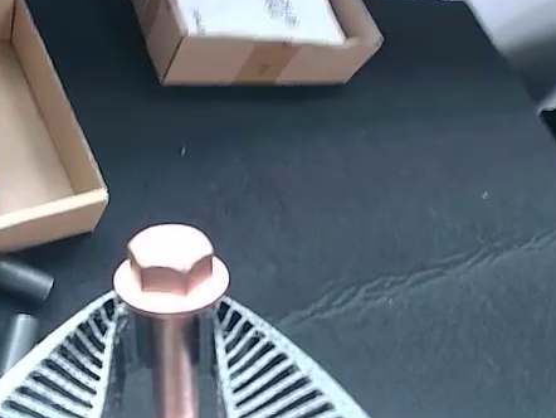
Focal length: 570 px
Query: the camera and the copper bolt at <171, 367> more than 3.8 inches apart? Return a boolean.
Result: True
Query: What depth would a depth sensor at the camera report for point <266, 305>?
Result: 16.1 inches
Query: Next: point <249, 1> or point <418, 28>, which is closer to the camera?
Result: Point <249, 1>
Query: Say the depth of point <8, 349>.
Result: 11.3 inches
Query: Point <229, 311> or point <453, 375>, farther from camera?
Result: Point <453, 375>
Query: Less than 10 inches from the camera: is that where point <424, 355> is? Return a boolean.
Result: False
Query: what's the real distance point <8, 349> to the copper bolt at <171, 367>
Result: 7.9 inches
